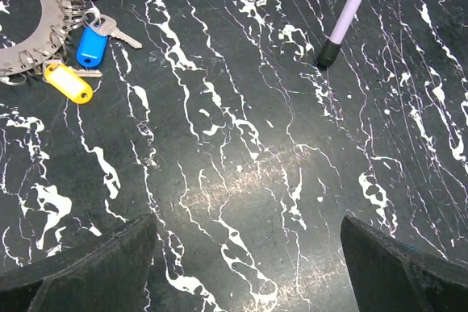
To be horizontally centred in the wrist-camera photo, does the tiny blue-headed key at 92,47 need to move right or left? Answer: right
Is the yellow key at 58,75 narrower than a width of 1 cm? Answer: nope
